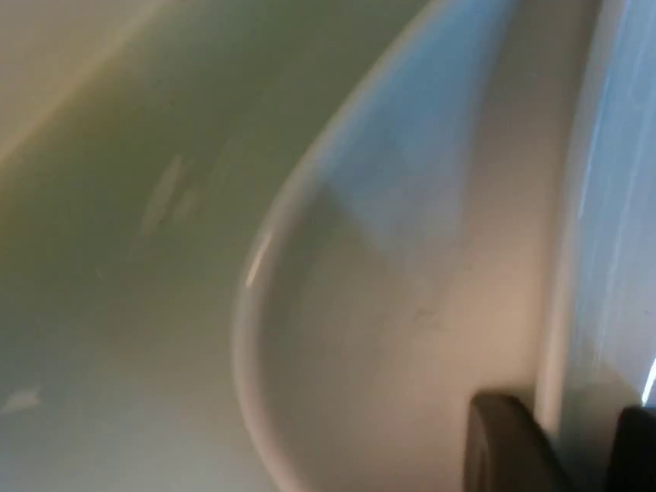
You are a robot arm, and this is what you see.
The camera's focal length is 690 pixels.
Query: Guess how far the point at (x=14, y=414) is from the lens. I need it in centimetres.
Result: 11.5
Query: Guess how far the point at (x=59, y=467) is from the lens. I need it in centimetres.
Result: 11.9
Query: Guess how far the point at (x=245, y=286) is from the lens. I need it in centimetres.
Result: 11.1
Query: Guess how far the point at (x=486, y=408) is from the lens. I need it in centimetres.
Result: 11.3
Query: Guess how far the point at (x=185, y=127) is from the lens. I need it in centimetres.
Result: 10.9
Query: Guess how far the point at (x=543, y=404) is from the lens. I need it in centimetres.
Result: 11.7
